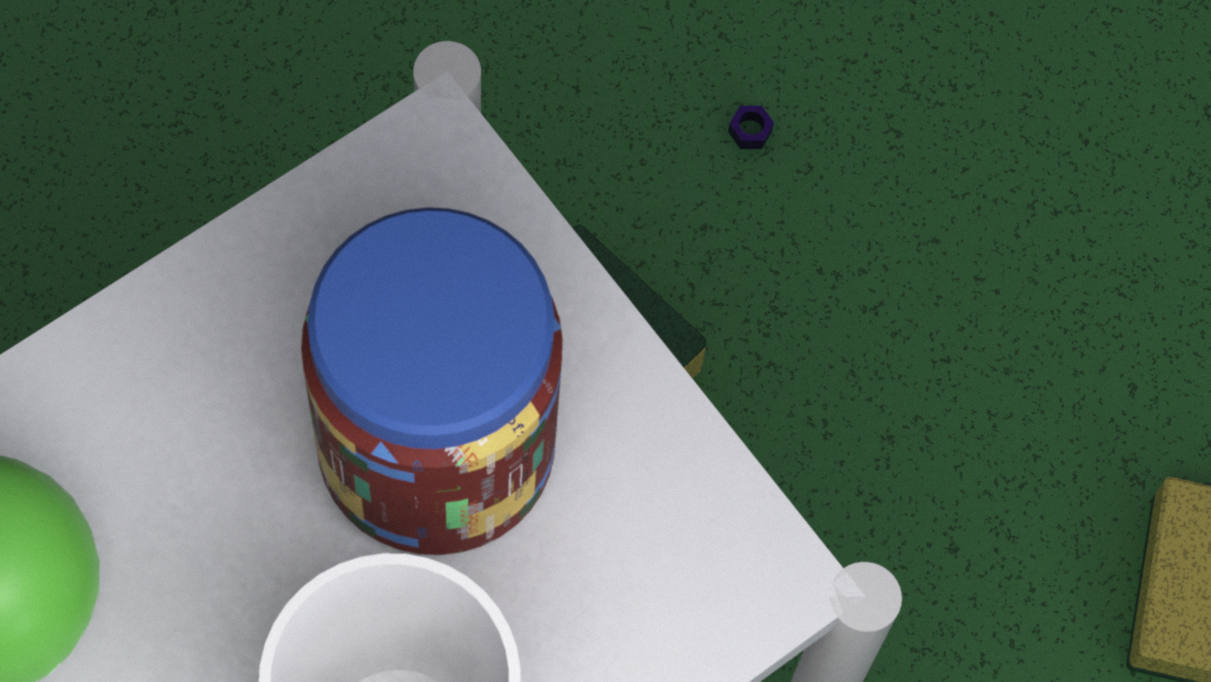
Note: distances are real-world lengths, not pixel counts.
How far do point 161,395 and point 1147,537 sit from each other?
0.60 meters

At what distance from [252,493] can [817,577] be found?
6.78 inches

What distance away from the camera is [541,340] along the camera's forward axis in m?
0.73

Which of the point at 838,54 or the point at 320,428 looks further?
the point at 838,54

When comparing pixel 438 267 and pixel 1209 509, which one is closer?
pixel 438 267

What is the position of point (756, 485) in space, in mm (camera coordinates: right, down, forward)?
(46, 44, 835)

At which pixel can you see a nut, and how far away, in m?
(755, 116), 1.363 m

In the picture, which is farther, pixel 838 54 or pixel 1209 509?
pixel 838 54

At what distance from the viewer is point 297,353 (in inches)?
33.23

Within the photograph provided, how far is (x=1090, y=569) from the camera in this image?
1290 millimetres

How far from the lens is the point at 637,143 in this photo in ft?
4.46

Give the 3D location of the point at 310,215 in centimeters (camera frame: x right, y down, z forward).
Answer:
(-9.3, -3.9, 86.1)

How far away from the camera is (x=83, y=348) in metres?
0.84

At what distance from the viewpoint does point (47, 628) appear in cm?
76.0

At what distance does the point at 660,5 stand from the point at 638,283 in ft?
0.57

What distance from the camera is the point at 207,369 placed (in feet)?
2.76

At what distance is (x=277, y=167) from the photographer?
1348mm

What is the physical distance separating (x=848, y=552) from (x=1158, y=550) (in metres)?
0.14
